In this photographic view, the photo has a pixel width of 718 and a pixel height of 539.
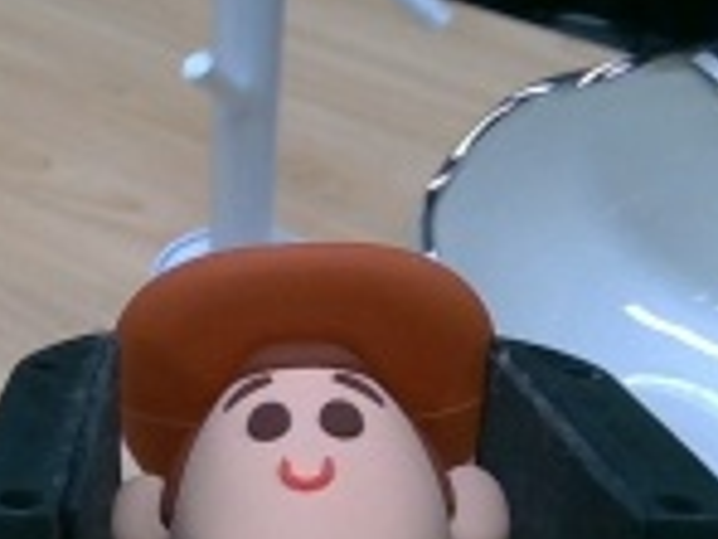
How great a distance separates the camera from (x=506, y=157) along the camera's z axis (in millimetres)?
272

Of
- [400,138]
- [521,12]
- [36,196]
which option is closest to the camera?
[36,196]

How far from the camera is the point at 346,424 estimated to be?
0.10m

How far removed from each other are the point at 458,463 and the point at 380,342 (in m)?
0.02

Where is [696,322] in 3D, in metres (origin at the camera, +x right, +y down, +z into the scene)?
(0.090, 0.015, 0.301)

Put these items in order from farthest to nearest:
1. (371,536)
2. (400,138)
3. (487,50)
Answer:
1. (487,50)
2. (400,138)
3. (371,536)

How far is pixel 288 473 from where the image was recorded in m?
0.09

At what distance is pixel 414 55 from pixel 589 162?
0.752 ft

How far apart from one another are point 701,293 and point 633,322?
0.068ft

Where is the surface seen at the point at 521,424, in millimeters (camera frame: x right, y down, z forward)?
(15, 15, 100)

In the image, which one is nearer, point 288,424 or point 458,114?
point 288,424

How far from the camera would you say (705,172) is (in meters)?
0.30

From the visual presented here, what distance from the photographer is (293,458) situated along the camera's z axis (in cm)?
9.1

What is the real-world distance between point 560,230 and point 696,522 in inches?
9.10

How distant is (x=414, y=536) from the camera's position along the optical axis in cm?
9.1

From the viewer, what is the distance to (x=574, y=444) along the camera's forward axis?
0.09 metres

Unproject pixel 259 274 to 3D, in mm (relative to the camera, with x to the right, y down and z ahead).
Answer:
(-10, 1, 109)

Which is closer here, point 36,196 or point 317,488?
point 317,488

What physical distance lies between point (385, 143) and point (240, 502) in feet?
1.20

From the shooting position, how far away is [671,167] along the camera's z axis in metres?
0.30

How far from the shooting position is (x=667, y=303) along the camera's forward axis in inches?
11.93

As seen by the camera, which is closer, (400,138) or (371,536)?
(371,536)

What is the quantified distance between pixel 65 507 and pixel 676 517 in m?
0.04
